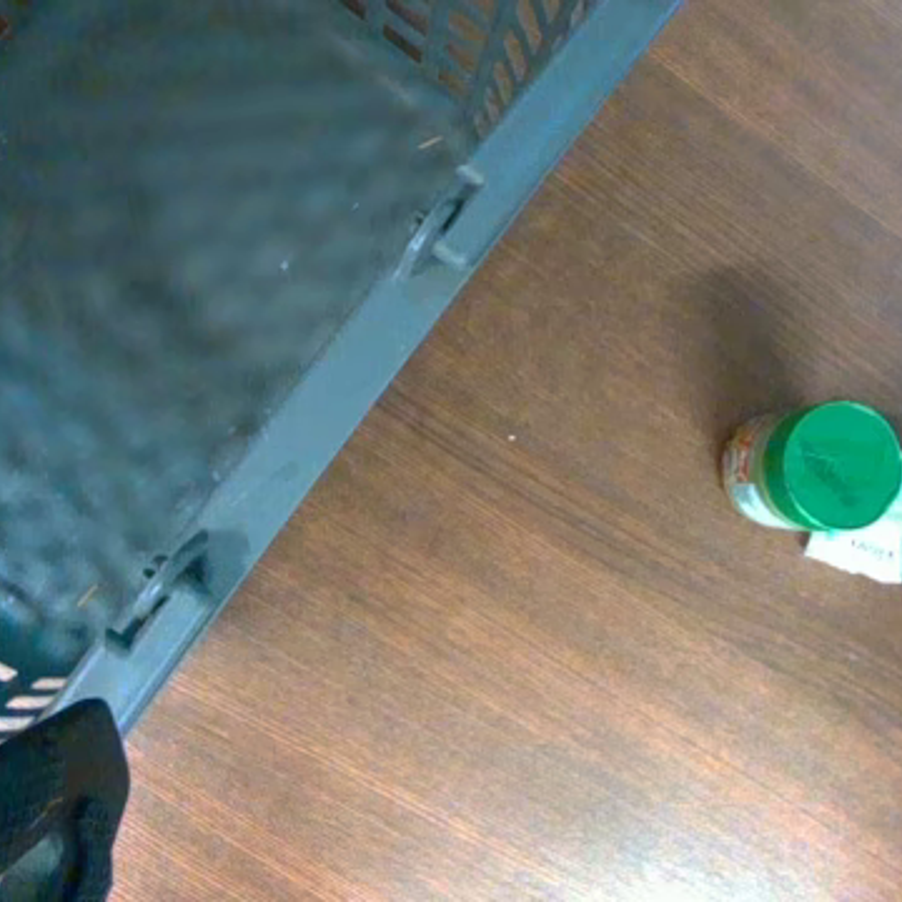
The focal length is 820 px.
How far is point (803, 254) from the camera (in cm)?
50.3
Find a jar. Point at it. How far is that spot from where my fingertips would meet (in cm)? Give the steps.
Where the fingertips would meet: at (523, 740), depth ≈ 9.5 cm
Jar: at (815, 464), depth ≈ 40.6 cm
Ahead = object depth - fingertip depth = 40.6 - 9.5 = 31.1 cm
Right of the fingertips ≈ 14.3 cm
Down from the fingertips ≈ -2.8 cm
Straight-line distance = √(ahead² + right² + down²) = √(31.1² + 14.3² + (-2.8)²) = 34.3 cm
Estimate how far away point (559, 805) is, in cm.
46.2
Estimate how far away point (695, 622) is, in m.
0.479
